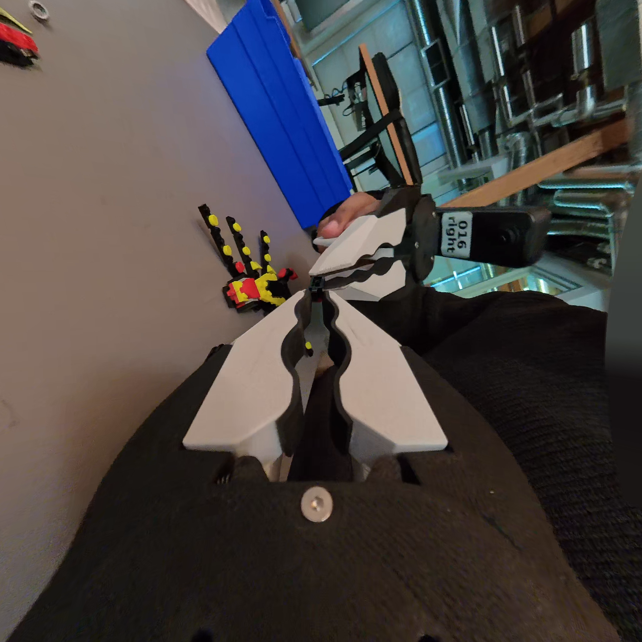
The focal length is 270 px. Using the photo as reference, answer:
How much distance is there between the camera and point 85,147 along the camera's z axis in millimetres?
146

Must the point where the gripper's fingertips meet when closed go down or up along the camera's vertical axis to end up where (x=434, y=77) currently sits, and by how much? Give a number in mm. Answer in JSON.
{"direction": "up", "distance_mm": 4493}

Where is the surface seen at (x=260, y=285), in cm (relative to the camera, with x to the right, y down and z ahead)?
(-5.1, -3.0, 22.6)

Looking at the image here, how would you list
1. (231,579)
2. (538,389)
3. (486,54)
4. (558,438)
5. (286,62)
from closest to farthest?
(231,579), (558,438), (538,389), (286,62), (486,54)

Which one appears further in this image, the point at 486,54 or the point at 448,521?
the point at 486,54

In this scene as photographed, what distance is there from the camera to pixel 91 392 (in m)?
0.11

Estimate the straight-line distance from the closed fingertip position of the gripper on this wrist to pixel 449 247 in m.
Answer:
0.17

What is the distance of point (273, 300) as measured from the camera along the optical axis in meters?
0.24

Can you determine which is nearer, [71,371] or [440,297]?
[71,371]

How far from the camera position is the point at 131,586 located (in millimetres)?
41

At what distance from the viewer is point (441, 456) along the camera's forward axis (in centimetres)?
6.2

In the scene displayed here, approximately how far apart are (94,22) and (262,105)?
235 mm

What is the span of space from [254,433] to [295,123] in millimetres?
455

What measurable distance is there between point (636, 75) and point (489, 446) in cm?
304.0

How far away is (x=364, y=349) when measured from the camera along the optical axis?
94 millimetres

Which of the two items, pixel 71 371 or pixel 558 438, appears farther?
pixel 558 438

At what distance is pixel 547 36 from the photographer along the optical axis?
113.82 inches

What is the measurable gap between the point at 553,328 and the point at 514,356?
65 millimetres

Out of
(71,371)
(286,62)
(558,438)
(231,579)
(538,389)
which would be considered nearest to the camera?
(231,579)

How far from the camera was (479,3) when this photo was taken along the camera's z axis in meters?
3.24

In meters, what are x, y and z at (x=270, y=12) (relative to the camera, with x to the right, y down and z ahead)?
(-0.072, -0.436, 0.380)

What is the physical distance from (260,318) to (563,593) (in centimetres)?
22.8

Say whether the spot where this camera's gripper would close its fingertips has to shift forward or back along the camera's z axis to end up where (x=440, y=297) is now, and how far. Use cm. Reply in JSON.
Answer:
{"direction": "forward", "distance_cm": 28.9}

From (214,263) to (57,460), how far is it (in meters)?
0.15

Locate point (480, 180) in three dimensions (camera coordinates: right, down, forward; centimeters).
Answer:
(284.9, -250.8, 481.6)

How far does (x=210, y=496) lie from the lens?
51 mm

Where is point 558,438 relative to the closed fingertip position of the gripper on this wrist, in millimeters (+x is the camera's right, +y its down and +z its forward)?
(175, 100, 45)
